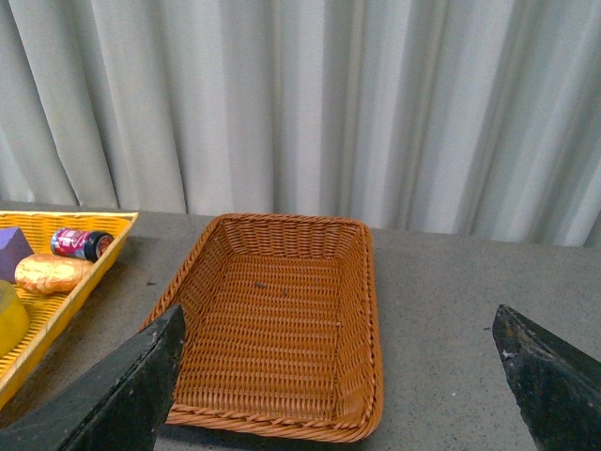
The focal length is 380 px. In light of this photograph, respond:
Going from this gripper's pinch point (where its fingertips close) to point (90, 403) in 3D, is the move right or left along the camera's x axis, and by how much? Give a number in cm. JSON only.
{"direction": "left", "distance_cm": 4.4}

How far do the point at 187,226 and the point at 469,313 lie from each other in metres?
0.50

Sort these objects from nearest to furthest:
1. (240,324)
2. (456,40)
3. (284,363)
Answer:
(284,363) < (240,324) < (456,40)

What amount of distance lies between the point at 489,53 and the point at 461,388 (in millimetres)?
462

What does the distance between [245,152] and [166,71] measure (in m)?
0.18

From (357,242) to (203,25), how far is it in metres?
0.40

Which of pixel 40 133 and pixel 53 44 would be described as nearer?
pixel 53 44

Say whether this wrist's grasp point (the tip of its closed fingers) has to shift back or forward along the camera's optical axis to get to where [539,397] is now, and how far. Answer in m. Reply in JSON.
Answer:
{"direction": "back", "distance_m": 0.018}

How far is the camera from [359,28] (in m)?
0.57

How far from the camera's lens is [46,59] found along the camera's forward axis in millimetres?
589

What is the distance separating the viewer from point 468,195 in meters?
0.66

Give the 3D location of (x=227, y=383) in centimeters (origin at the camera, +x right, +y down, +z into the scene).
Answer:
(-7.6, 16.0, 38.8)

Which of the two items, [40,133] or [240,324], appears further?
[40,133]

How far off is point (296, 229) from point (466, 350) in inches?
11.45

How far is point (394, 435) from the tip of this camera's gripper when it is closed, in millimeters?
320

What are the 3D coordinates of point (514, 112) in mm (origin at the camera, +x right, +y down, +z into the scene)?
(351, -193, 610)

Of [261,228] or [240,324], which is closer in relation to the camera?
[240,324]

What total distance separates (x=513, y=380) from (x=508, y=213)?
2.176ft

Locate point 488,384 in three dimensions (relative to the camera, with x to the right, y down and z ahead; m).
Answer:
(0.206, 0.170, 0.406)

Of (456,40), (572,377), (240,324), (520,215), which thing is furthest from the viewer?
(520,215)

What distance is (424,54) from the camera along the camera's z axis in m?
0.58

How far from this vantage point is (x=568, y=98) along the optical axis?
55.0cm

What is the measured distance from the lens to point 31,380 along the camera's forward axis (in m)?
0.41

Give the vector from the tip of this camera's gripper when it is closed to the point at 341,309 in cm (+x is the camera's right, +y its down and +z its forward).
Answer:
(4.4, 8.0, 38.3)

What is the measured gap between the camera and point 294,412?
361 millimetres

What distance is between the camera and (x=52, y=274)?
19.52 inches

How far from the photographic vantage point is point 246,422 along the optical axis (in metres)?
0.30
